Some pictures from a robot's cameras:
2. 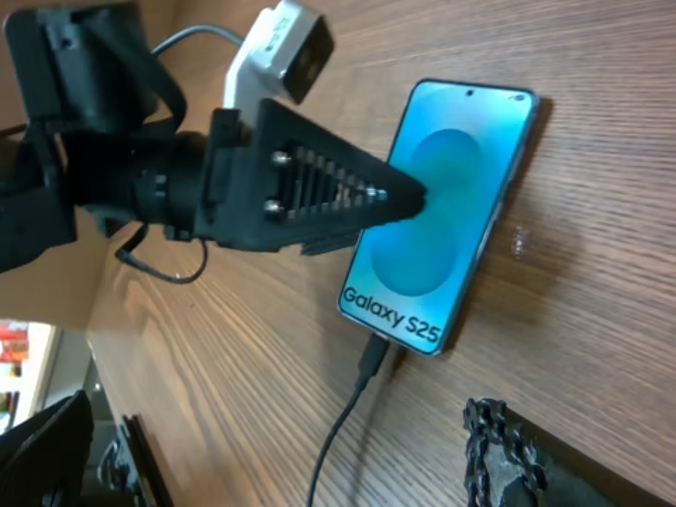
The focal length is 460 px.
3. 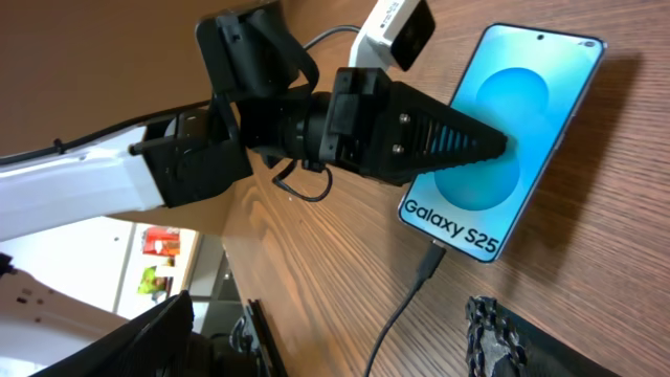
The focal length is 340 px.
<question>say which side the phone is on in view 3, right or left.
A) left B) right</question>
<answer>B)</answer>
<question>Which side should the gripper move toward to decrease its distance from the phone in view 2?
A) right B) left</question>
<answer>A)</answer>
